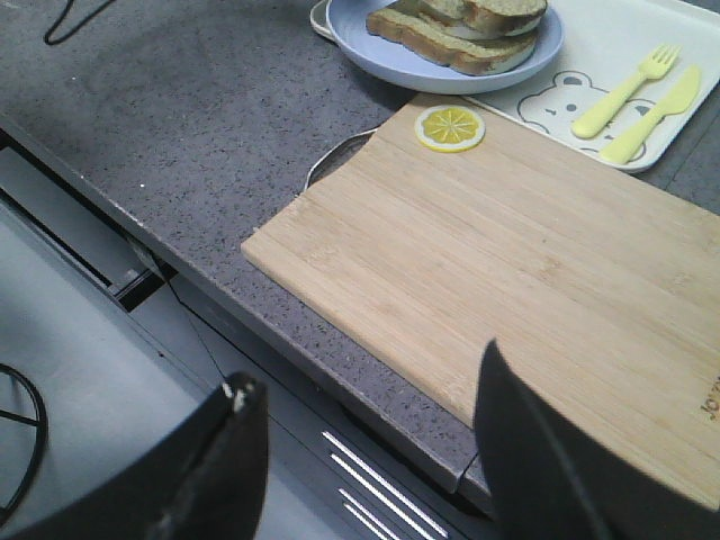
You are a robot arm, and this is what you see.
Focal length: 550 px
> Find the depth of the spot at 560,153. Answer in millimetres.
It's about 449 mm away.
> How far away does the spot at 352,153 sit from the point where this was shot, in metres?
0.475 m or so.
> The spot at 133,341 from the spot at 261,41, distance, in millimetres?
approx 926 mm
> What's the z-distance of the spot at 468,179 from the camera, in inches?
It's about 17.2 in away.
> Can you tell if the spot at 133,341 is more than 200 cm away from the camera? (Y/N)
N
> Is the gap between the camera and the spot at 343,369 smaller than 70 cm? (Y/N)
Y
